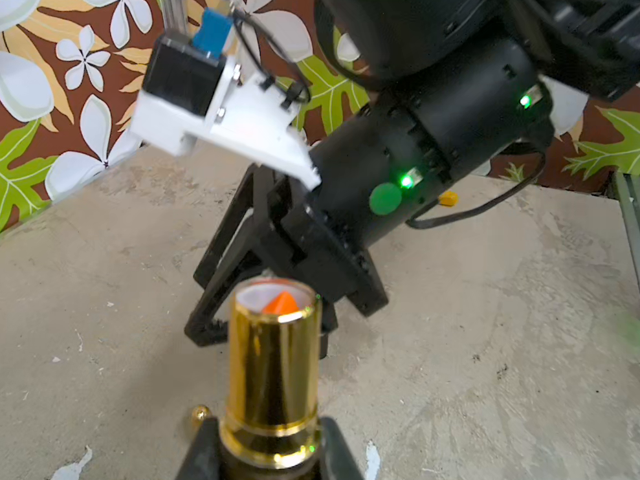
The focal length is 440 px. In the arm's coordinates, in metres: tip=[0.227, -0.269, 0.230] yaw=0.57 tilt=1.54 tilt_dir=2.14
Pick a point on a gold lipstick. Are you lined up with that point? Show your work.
Gold lipstick: pixel (271, 354)
Where the gripper would land, going straight down: (272, 443)
Gap right in the picture: about 0.002 m
Gap up in the picture: about -0.010 m, ignoring height (the point only appears above the landing spot because of the viewpoint)
Picture right, in the arm's axes = (cos(yaw), sin(yaw)) = (cos(0.57), sin(0.57)) = (0.842, 0.540)
Picture up, in the arm's axes = (-sin(yaw), cos(yaw)) = (-0.540, 0.842)
Move = gap right * picture right + gap up * picture up = 0.002 * (0.842, 0.540) + (-0.010) * (-0.540, 0.842) = (0.007, -0.007) m
New position = tip + move = (0.227, -0.269) + (0.007, -0.007) = (0.234, -0.276) m
Length of the move = sqrt(0.007^2 + (-0.007)^2) = 0.010 m
Lined up (within 0.02 m)? 0.010 < 0.02, so yes
